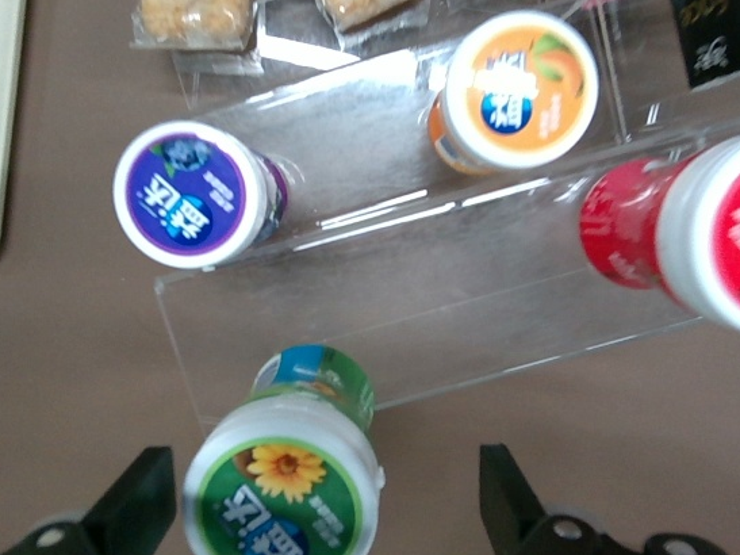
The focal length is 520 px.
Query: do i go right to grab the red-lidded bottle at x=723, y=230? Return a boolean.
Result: true
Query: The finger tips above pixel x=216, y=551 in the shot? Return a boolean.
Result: true
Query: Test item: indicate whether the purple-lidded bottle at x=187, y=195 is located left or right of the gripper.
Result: left
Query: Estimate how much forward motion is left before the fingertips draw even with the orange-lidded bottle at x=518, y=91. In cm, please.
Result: about 4.5 centimetres
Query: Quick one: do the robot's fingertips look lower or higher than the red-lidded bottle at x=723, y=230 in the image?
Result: lower
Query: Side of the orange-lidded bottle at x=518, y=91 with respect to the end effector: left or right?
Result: right
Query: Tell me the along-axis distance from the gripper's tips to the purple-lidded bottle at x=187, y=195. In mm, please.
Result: about 47 millimetres
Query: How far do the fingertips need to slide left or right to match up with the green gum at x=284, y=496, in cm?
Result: 1.1 centimetres to the left
